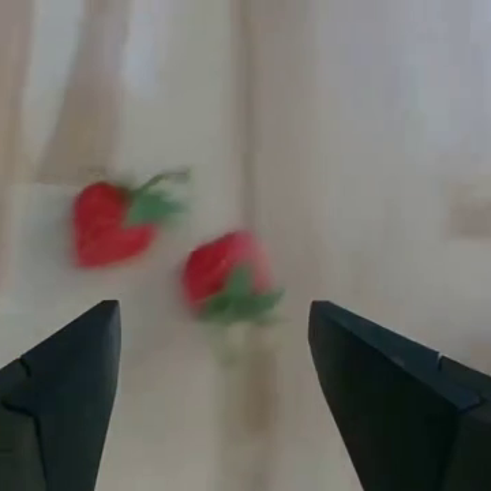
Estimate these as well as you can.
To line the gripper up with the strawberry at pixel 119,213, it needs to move 4 centimeters left.
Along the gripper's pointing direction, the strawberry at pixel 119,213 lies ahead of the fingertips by 6 centimeters.
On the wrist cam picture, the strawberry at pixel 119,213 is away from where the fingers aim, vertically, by 1 centimeter up.
